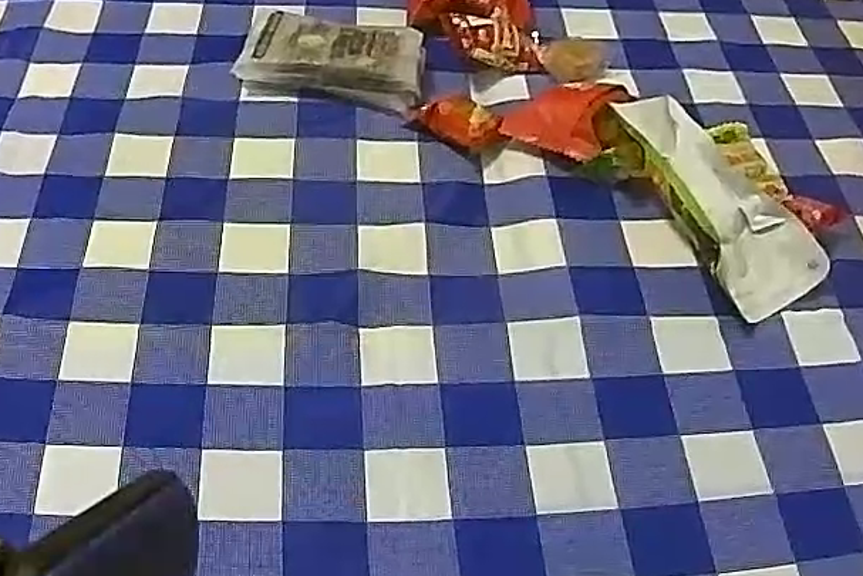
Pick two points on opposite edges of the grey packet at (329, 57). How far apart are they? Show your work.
Physical size ~ 8.5 cm
Edge pixels: (244, 44), (420, 72)
Apparent size = sqrt((420 - 244)**2 + (72 - 44)**2) = 178 px
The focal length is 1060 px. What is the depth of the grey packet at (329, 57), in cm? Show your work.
Distance = focal length * physical size / apparent size = 1060 * 8.5 / 178 = 50.6 cm
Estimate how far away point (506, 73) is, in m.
0.522
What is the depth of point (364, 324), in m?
0.391
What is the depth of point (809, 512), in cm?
35.0
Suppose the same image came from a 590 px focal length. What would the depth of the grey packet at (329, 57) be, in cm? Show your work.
Distance = focal length * physical size / apparent size = 590 * 8.5 / 178 = 28.2 cm
